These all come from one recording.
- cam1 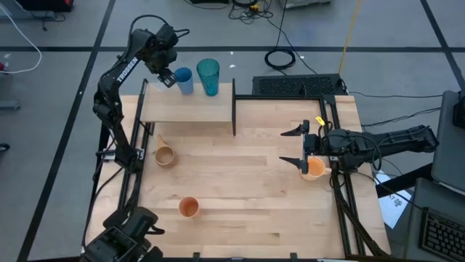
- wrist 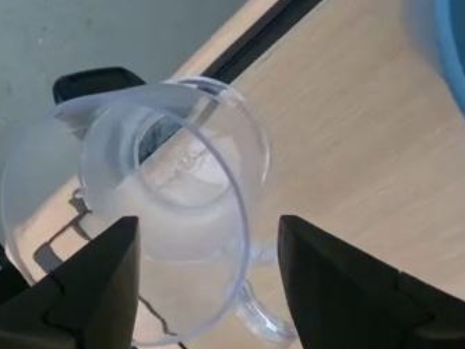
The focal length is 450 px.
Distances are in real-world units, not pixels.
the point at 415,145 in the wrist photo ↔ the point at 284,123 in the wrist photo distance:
4.7 cm
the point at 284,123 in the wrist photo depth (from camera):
17.9 cm
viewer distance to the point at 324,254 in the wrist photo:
8.5 cm
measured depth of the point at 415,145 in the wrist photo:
17.4 cm
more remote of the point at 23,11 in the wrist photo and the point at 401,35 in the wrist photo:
the point at 23,11 in the wrist photo
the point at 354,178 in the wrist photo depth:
18.1 cm
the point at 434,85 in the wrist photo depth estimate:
16.7 cm
